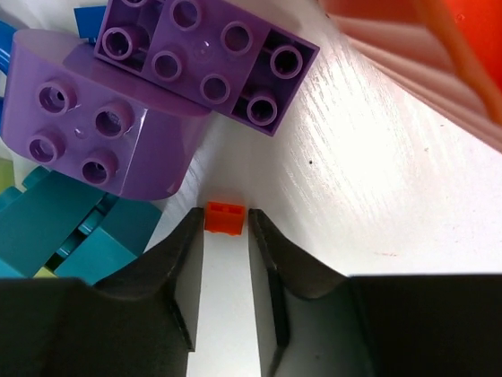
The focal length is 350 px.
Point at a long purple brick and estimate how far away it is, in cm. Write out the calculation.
Location: (168, 31)
Opposite edges: (108, 3), (294, 93)
Size in the image = √((294 − 108)² + (93 − 3)²) = 207 px
Real size ≈ 6.2 cm
Distance from the camera = focal length × real size ÷ size in the image = 350 × 6.2 ÷ 207 = 10.5 cm
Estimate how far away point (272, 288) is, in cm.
7.7
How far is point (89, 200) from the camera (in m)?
0.125
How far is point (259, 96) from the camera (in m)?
0.107
